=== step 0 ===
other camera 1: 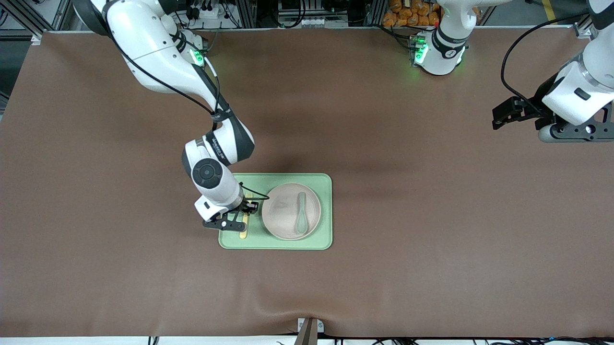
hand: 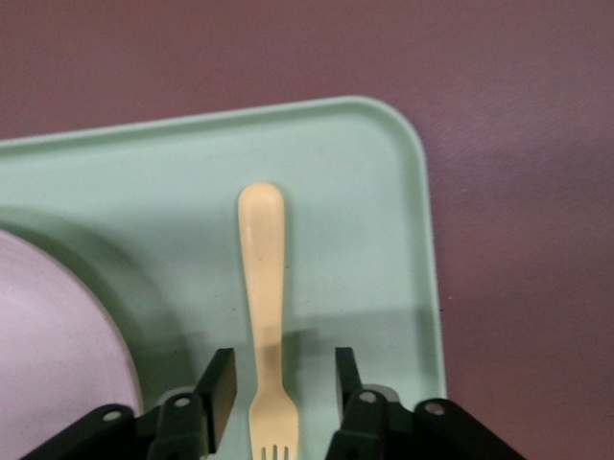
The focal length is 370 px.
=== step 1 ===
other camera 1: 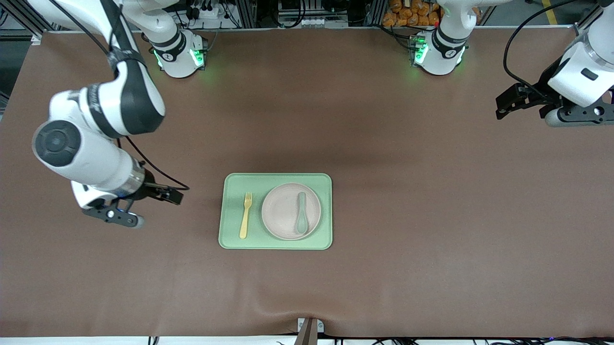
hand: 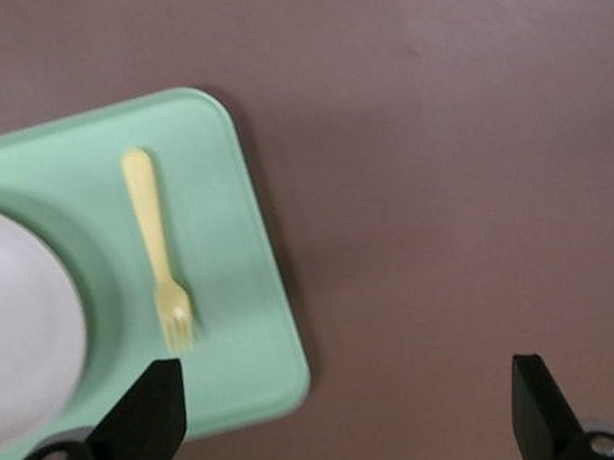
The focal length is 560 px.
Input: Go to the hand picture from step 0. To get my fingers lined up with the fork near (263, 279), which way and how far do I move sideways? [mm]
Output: Looks like 11mm to the left.
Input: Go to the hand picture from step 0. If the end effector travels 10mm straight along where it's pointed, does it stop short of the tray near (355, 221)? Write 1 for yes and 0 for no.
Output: 1
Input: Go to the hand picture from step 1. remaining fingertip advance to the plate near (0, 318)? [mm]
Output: Roughly 256mm.
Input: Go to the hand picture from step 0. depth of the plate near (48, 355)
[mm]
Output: Roughly 184mm.
